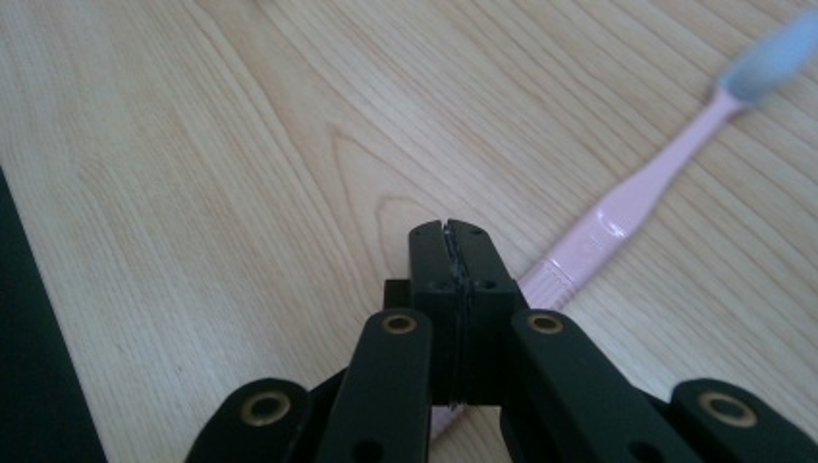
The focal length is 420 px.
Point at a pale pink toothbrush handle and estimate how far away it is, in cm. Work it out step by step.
Location: (558, 274)
Endpoints: (618, 187), (645, 214)
Apparent size = √((645 - 618)² + (214 - 187)²) = 38 px
True size ≈ 1.0 cm
Distance from the camera = focal length · true size / apparent size = 420 · 1.0 / 38 = 11.1 cm
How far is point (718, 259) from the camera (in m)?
0.109
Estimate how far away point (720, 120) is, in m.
0.122
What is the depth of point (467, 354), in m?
0.076
